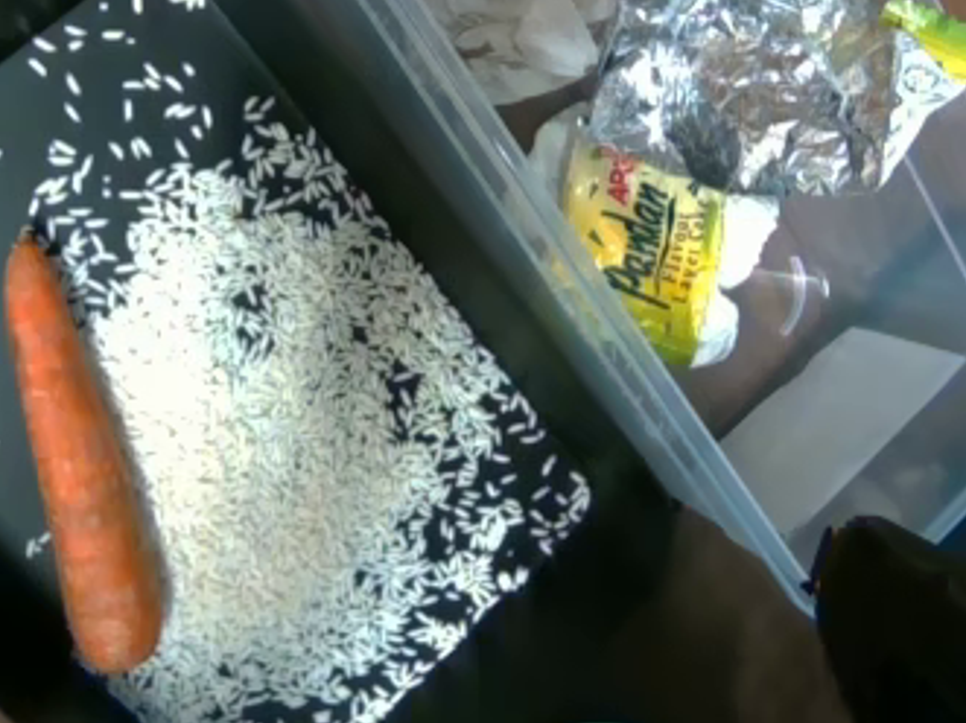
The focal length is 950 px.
Based on the photo, the length of the carrot at (83, 467) is estimated at thirteen centimetres.
